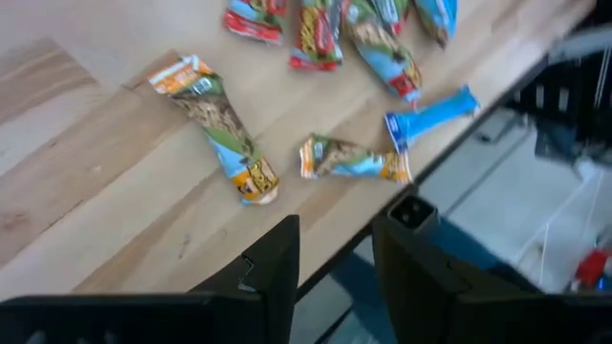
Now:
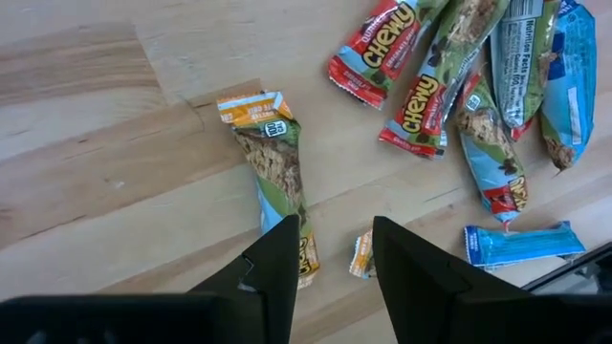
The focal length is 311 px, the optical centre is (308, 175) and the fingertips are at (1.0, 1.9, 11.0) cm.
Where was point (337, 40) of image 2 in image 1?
out of view
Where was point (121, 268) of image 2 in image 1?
[129, 229]
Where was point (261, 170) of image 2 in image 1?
[204, 121]
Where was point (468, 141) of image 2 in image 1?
[361, 46]
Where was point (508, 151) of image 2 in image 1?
[393, 45]
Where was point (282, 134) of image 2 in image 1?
[209, 88]
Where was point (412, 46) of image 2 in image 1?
out of view
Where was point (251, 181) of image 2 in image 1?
[199, 132]
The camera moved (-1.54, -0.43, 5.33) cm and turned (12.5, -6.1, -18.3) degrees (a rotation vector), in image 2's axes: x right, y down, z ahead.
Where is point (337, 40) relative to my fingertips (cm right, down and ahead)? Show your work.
Match in image 1: out of view, so can't triangulate
Estimated depth ≈ 16.9 cm
Right of the camera = (x - centre x) * depth / focal length = (337 - 308) * 16.9 / 311 = 1.6 cm
Down from the camera = (y - centre y) * depth / focal length = (40 - 175) * 16.9 / 311 = -7.3 cm
Offset = (right, down, depth) - fingertips = (1.6, -7.3, 16.9) - (1.0, 1.9, 11.0) = (0.6, -9.2, 5.9) cm
Between the fingers? no
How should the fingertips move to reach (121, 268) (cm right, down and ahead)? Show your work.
Match in image 1: (129, 229)
Lens distortion: small
Corrected for the turn = (129, 229) rotated by (-12.5, 6.1, 18.3) degrees = (146, 242)
Shift in y = 242 - 268 = -26 px
Pixels from centre = 242 - 175 = 67 px
Depth = (focal length * move down - pixels from centre * move ahead) / shift = (311 * (-0.43) - 67 * 5.33) / (-26) = (-133.73 - 357.11) / (-26) = -490.84 / (-26) = 18.9 cm
Right of the camera = (x - centre x) * depth / focal length = (121 - 308) * 18.9 / 311 = -11.4 cm
Down from the camera = (y - centre y) * depth / focal length = (268 - 175) * 18.9 / 311 = 5.7 cm
Offset = (right, down, depth) - fingertips = (-11.4, 5.7, 18.9) - (1.0, 1.9, 11.0) = (-12.4, 3.8, 7.9) cm
Between the fingers? no
